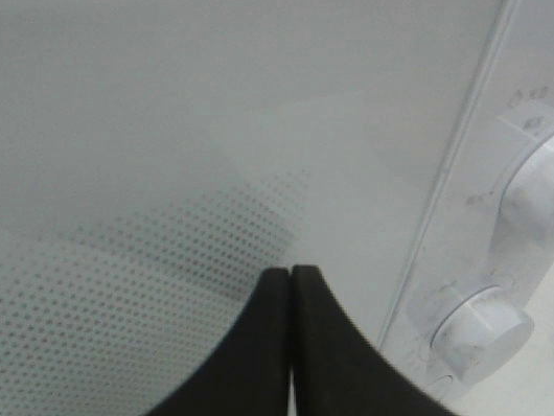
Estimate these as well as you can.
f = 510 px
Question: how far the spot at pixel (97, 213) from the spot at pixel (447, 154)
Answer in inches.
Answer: About 4 in.

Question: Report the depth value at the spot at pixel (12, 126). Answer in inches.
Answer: About 3 in.

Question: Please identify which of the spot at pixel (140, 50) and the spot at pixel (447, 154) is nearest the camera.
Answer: The spot at pixel (140, 50).

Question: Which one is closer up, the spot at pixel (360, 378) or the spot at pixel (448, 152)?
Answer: The spot at pixel (360, 378).

